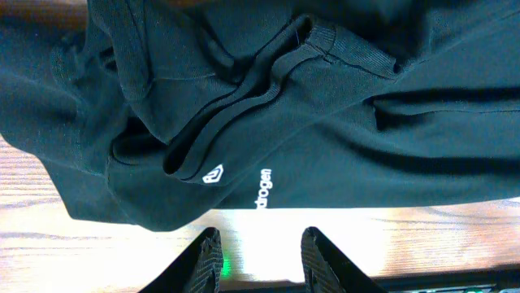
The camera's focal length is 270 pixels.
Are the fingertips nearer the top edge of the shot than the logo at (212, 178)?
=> No
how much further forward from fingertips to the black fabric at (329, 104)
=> 4.1 in
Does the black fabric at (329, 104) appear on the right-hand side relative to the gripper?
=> Yes
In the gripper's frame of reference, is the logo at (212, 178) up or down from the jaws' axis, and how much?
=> Down 1.5 in
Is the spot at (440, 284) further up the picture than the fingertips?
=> No
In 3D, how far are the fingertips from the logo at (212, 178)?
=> 4.5 in
